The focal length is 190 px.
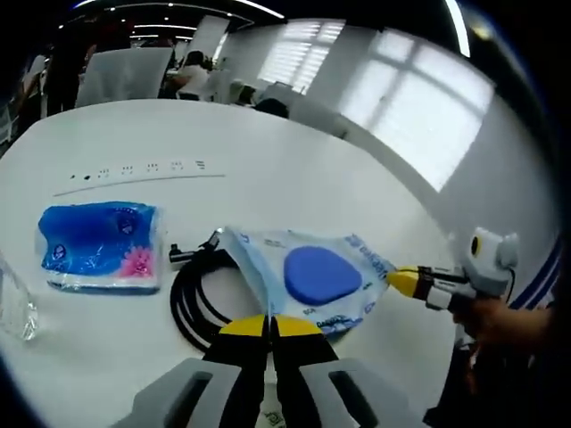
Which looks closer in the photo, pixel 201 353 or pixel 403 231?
pixel 201 353

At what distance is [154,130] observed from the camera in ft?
1.064

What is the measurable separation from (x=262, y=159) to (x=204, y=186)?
6.29 inches

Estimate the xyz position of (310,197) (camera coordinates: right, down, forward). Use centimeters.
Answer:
(5.4, -4.9, 33.5)

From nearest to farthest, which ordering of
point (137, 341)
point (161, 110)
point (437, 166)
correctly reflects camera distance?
1. point (137, 341)
2. point (161, 110)
3. point (437, 166)

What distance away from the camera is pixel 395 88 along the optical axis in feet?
4.909

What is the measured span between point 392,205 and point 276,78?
12.273ft

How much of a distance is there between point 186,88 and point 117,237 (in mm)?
2573

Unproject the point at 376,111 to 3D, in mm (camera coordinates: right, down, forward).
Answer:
(1176, -1369, 1778)

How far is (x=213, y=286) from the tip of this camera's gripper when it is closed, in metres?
0.073

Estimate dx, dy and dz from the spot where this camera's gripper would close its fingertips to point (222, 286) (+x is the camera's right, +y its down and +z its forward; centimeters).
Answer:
(-5.2, 0.9, 4.4)

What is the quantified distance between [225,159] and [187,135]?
13.1 cm

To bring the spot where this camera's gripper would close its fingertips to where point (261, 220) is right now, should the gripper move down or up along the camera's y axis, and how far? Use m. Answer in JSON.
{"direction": "up", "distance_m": 0.056}

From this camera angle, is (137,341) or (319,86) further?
(319,86)

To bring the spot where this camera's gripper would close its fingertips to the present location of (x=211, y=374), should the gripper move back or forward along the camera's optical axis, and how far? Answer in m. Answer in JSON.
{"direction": "back", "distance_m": 0.076}

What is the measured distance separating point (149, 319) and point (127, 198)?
16.0cm

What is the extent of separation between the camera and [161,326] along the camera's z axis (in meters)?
0.120

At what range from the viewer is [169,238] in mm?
179

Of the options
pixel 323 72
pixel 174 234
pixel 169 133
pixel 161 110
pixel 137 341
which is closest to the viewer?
pixel 137 341

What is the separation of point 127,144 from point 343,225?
44.3cm

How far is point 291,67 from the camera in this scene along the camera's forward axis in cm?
261.5

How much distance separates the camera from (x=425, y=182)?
148.1cm

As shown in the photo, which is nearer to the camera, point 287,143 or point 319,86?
point 287,143

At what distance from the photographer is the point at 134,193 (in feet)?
0.645

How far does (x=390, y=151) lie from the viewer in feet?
5.714

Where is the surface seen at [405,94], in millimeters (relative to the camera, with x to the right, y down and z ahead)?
(1452, -1512, 1428)

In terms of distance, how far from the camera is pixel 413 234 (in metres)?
0.465
